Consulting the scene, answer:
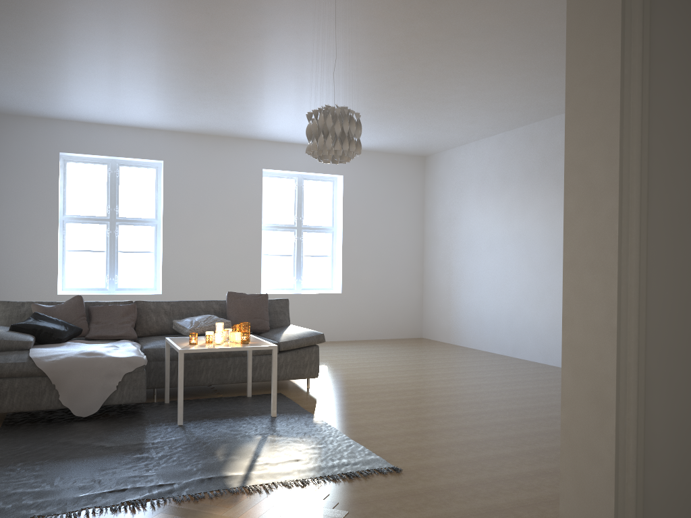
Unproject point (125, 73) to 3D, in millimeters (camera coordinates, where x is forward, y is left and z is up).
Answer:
(5392, 1979, 1761)

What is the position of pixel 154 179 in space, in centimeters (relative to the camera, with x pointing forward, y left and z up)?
(787, 252, 118)

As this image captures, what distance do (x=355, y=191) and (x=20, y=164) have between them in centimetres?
433

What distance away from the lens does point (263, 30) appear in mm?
4366

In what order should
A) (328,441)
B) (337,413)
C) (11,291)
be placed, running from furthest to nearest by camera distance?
(11,291) > (337,413) > (328,441)

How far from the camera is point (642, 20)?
1.15 m

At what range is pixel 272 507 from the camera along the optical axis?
2.62 metres

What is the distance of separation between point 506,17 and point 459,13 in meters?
0.34

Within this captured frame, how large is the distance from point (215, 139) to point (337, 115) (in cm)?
469

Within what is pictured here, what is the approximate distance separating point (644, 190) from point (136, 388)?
3768 millimetres

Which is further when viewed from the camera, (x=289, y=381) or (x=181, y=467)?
(x=289, y=381)

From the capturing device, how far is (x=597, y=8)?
120cm

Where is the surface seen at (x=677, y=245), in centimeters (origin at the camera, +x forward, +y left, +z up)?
(121, -67, 5)

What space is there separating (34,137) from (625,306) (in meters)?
7.45

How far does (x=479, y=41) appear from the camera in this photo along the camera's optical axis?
4529 mm

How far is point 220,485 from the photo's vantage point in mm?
2863

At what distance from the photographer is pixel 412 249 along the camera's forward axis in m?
9.15

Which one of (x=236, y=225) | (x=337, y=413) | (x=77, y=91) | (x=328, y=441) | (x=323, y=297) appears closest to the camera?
(x=328, y=441)

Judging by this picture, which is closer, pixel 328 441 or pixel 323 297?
pixel 328 441

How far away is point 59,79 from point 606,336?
5775mm

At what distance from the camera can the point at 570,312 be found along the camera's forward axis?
126 centimetres

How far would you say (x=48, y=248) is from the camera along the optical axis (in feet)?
23.4
